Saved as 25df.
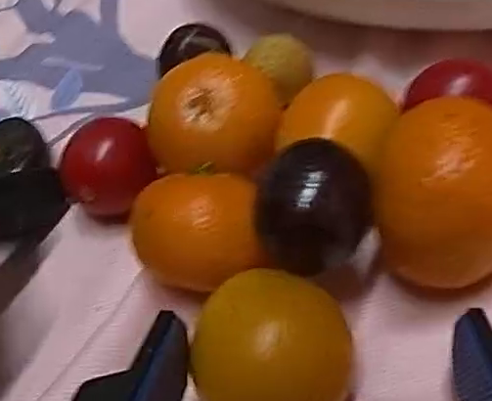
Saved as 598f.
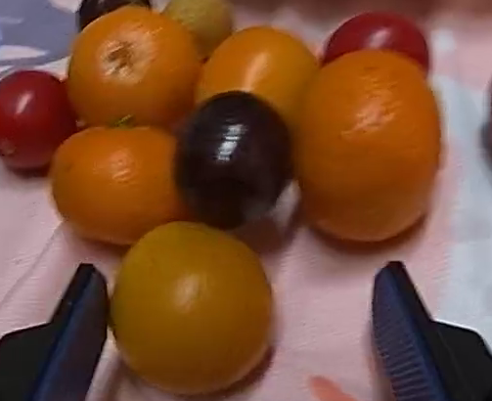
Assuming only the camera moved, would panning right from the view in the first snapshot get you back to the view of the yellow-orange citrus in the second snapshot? yes
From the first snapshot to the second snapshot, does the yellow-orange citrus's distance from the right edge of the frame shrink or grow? grow
